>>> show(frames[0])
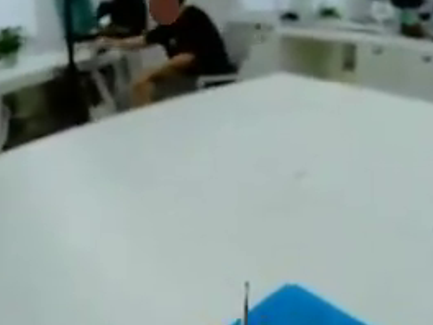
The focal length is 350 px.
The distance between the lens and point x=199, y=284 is 1.0 feet.
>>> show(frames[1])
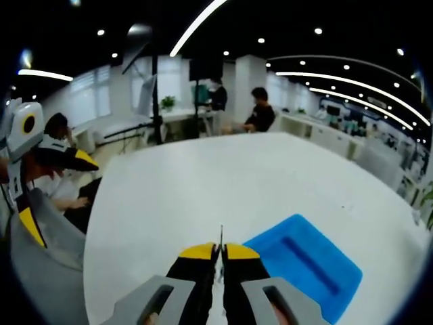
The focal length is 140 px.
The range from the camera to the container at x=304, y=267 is 0.5 feet.
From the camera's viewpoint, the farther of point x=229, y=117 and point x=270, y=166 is point x=229, y=117.
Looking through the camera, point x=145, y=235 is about 0.7 feet away.
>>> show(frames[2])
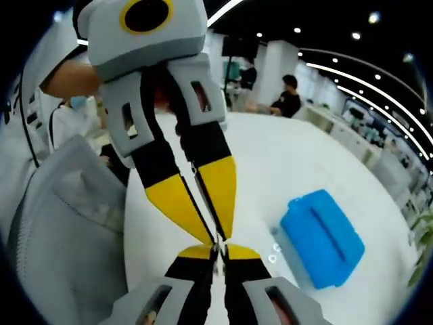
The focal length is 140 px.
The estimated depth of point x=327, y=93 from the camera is 10.6 feet.
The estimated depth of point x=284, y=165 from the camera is 1.3 feet.
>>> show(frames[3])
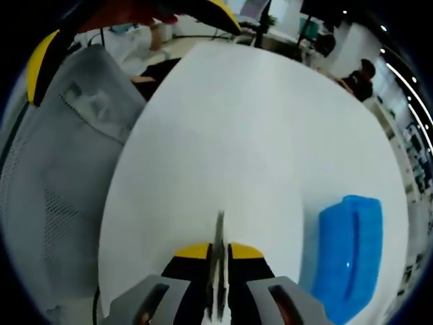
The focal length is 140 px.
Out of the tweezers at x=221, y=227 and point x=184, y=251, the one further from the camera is the tweezers at x=221, y=227.
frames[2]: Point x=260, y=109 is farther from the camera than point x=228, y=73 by 1.4 feet.
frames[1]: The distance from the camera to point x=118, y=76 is 8.5 feet.
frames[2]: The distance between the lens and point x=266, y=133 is 1.8 feet.
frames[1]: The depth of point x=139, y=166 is 1.5 feet.
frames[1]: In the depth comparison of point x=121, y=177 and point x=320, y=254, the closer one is point x=320, y=254.
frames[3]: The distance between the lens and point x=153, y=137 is 0.6 feet.
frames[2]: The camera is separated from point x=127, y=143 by 0.2 feet.
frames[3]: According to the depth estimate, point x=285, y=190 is 0.5 feet from the camera.
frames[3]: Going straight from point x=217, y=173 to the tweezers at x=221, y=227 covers 0.2 feet.
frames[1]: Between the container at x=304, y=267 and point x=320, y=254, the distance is 0.1 feet.
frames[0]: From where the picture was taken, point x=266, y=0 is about 14.9 feet away.
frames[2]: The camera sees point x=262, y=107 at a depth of 6.1 feet.
